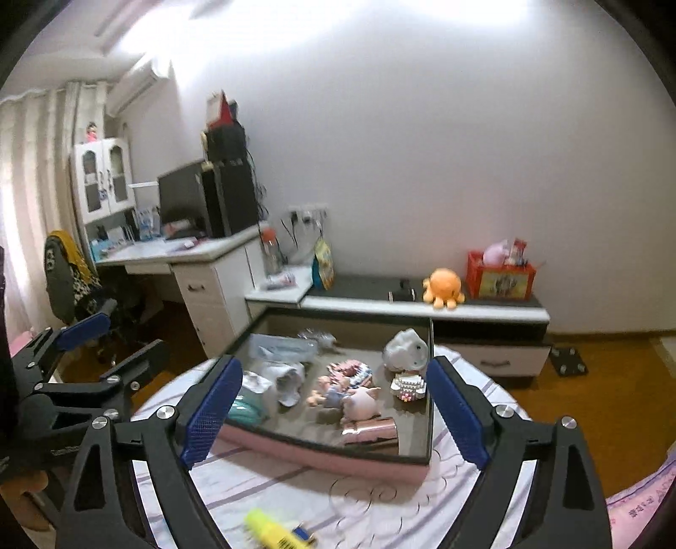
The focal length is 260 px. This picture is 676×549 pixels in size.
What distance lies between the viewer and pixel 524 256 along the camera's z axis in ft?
3.601

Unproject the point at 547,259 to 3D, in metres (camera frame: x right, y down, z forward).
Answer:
(1.173, -0.162, 1.052)

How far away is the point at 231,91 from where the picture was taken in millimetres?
1142

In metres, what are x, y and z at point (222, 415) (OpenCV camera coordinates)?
(-0.043, 0.049, 0.086)

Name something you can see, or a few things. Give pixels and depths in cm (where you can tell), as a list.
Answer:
- copper cup (372, 433): 21.8 cm
- pink-walled tray (321, 454): 20.8 cm
- yellow marker (271, 528)
- clear plastic box (281, 349)

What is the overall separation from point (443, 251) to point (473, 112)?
0.744m

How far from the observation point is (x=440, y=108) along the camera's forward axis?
0.927m

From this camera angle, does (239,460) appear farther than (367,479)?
Yes

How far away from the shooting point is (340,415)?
289mm

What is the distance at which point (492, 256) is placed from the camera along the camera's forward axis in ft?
3.353

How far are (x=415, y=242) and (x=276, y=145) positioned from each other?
91.1cm

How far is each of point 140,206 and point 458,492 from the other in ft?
8.519

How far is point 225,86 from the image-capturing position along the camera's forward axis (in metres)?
1.131

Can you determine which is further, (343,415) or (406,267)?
(406,267)

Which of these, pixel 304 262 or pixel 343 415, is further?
pixel 304 262

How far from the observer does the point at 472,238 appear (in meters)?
1.161

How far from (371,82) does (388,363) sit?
127.1 cm

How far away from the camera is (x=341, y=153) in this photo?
1.171m
